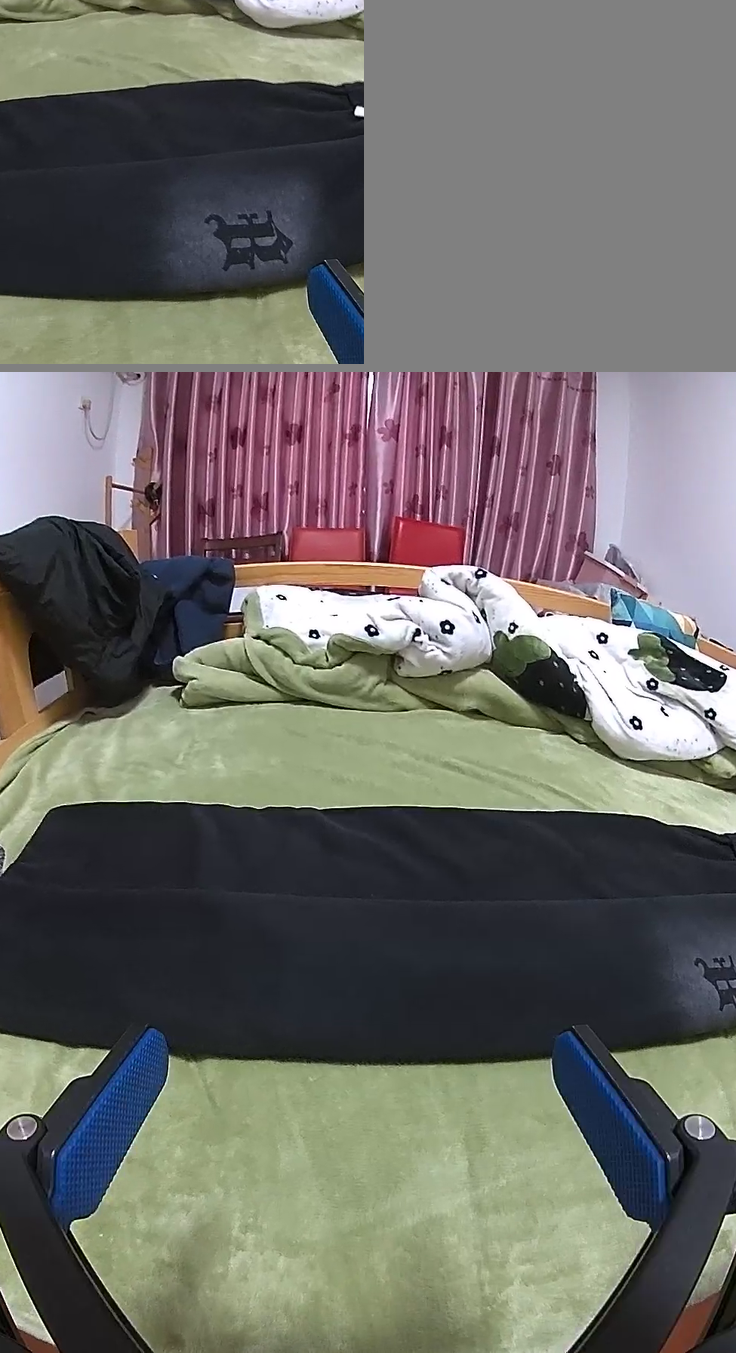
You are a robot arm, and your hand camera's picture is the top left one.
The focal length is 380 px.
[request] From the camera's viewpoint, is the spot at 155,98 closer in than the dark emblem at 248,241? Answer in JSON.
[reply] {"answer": false}
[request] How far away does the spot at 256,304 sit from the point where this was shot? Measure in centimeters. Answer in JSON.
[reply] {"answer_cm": 30.0}
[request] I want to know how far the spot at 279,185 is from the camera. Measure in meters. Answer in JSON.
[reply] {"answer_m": 0.352}
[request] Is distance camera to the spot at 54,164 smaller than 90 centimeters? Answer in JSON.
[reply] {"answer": true}
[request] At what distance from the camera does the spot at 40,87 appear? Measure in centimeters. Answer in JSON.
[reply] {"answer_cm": 54.1}
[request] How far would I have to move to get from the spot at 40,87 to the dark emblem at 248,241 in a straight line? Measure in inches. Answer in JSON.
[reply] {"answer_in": 15.8}
